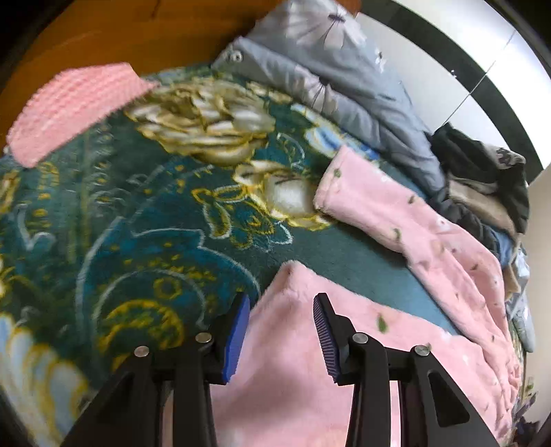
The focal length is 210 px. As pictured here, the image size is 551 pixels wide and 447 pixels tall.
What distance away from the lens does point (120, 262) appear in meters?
0.11

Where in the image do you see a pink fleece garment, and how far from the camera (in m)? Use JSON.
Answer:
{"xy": [430, 248], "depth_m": 0.226}

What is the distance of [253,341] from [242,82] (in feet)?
1.37

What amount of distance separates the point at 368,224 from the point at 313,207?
6.1 centimetres

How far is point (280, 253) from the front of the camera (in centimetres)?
17.2

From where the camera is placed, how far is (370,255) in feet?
0.70

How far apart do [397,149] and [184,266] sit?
0.43m

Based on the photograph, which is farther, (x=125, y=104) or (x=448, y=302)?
(x=448, y=302)

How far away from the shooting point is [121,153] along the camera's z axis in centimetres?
14.6

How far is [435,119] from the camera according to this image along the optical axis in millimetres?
1078

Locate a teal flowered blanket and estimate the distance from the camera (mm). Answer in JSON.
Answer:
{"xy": [137, 213], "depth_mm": 132}

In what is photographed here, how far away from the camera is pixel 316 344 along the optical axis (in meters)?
0.13

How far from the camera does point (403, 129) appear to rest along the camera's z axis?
13.01 inches

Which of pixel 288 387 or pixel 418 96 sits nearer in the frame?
pixel 288 387

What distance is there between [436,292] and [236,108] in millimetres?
378

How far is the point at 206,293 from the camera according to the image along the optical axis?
0.428ft

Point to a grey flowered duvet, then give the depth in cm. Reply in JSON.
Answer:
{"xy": [327, 69], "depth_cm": 30.6}

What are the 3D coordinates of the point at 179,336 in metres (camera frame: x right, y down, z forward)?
(-0.060, 0.057, 0.109)

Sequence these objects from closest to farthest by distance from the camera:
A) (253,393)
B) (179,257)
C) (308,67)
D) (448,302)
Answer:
(253,393), (179,257), (448,302), (308,67)

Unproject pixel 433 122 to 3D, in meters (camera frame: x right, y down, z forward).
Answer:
(1.189, -0.924, 1.103)
